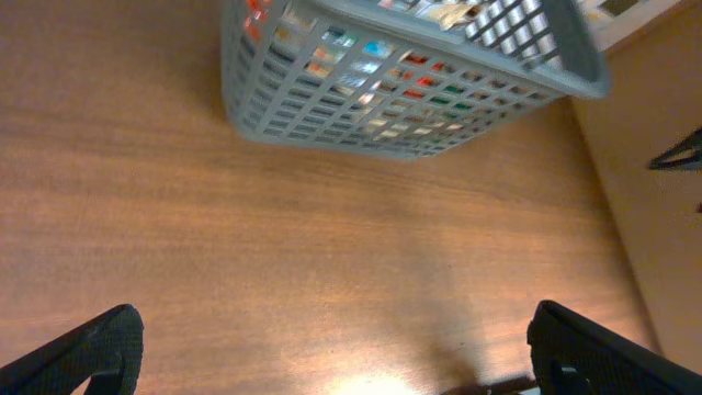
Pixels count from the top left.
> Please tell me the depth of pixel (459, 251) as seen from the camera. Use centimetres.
59.0 cm
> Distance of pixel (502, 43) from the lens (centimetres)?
52.1 cm
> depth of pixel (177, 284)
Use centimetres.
37.2 cm
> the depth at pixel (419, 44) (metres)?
0.282 m
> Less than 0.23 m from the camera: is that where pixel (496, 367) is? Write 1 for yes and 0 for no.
0
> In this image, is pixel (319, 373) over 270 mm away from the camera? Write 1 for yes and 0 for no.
1
